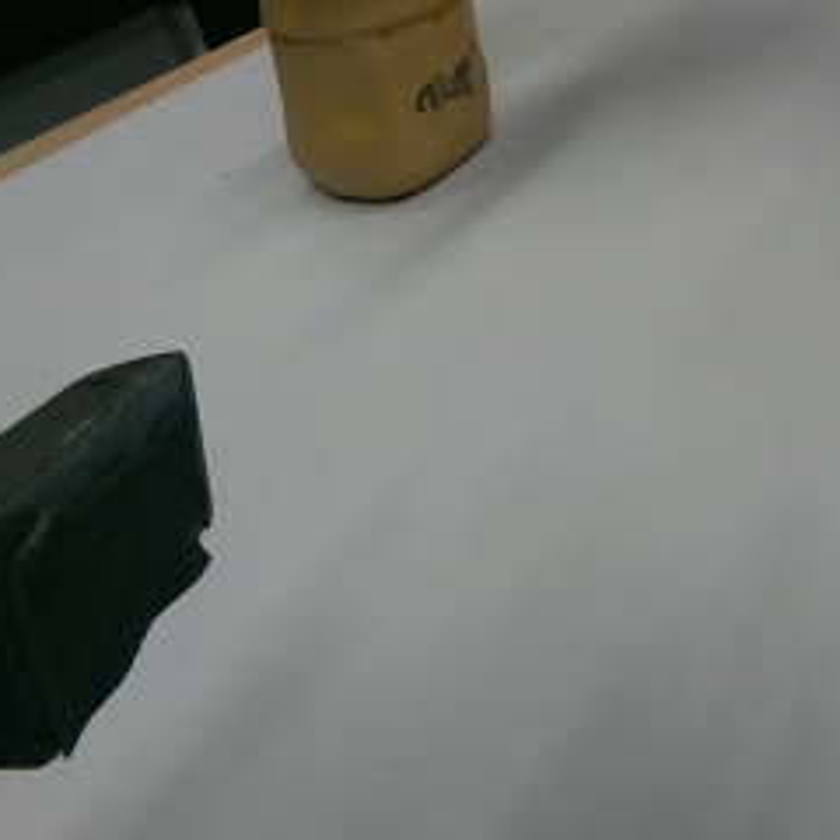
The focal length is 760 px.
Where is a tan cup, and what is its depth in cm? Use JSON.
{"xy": [379, 89], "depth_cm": 26.3}
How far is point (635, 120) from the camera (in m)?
0.311
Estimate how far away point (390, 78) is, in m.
0.262
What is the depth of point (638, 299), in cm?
22.7
